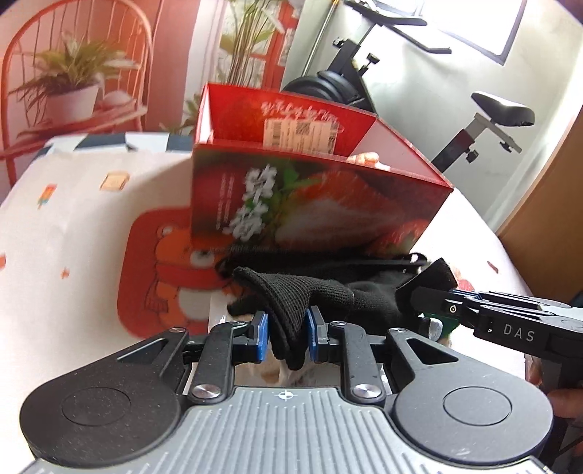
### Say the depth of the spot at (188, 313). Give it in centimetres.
24.1 cm

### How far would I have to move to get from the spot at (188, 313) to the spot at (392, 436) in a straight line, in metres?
0.230 m

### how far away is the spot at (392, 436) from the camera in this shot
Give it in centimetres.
4.3 cm

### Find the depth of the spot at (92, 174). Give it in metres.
0.333 m

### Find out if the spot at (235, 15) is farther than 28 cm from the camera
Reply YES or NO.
YES

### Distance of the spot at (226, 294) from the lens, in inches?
10.5 in

